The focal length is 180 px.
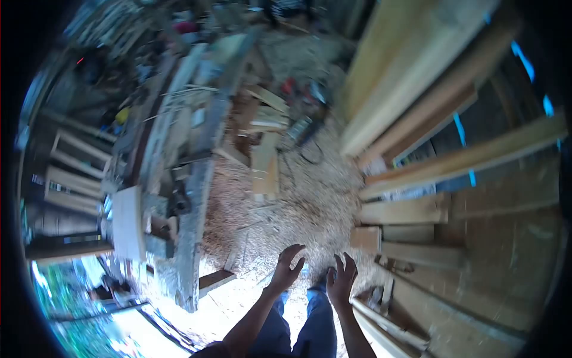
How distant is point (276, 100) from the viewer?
1404 millimetres

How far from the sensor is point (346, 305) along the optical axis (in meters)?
0.428

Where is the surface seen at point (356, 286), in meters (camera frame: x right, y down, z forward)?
(0.439, 0.711, 1.085)

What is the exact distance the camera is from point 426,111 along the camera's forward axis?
546 mm

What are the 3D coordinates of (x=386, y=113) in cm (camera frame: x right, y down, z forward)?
(39.4, -29.8, 66.1)

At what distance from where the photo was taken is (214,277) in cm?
105.3

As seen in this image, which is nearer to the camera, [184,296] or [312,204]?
[184,296]

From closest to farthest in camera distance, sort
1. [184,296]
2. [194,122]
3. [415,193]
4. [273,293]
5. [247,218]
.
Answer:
[273,293] < [184,296] < [194,122] < [415,193] < [247,218]

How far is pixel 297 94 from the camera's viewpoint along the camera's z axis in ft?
4.531

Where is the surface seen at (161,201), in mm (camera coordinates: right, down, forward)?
(-700, 91, 793)

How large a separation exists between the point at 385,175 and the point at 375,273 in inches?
26.95

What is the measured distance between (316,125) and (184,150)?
0.928 meters

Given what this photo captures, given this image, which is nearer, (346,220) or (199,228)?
(199,228)

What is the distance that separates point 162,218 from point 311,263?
999 mm

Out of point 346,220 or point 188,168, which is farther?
point 346,220

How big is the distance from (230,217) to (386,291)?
1.184 m

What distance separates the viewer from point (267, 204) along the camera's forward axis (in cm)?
135.6

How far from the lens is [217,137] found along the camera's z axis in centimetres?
89.5

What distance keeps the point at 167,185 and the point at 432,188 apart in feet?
5.717

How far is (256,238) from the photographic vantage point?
1.314m

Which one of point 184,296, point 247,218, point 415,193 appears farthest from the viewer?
point 247,218

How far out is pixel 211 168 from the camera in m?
0.869

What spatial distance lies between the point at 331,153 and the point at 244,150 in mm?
644
